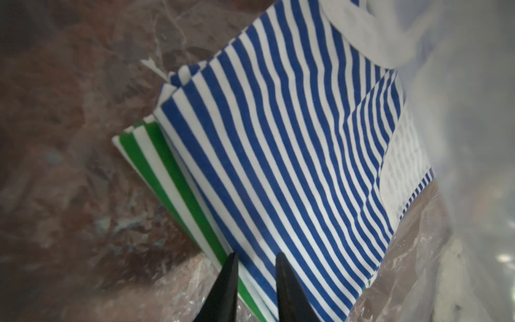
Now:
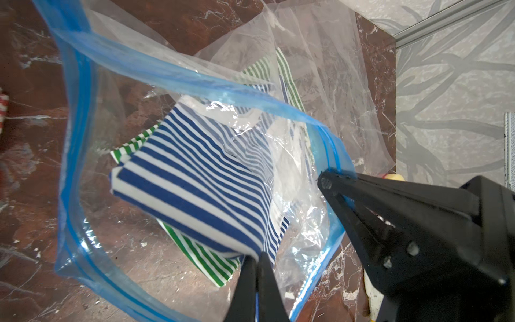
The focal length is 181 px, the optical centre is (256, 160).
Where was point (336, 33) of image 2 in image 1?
out of view
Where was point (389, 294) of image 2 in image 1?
moved
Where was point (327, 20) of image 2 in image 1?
out of view
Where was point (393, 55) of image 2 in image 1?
out of view
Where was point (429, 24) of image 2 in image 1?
out of view
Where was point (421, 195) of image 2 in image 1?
moved
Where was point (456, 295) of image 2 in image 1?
moved
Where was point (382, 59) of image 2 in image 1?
out of view
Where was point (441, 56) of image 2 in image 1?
out of view
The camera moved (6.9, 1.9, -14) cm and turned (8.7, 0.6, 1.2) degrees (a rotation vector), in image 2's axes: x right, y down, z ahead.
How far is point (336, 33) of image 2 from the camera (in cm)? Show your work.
Same point in image 1: out of view, so can't triangulate
Estimated depth ≈ 38.5 cm
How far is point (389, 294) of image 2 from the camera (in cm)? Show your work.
Same point in image 1: it moved, so can't triangulate
Estimated depth ≈ 11.7 cm
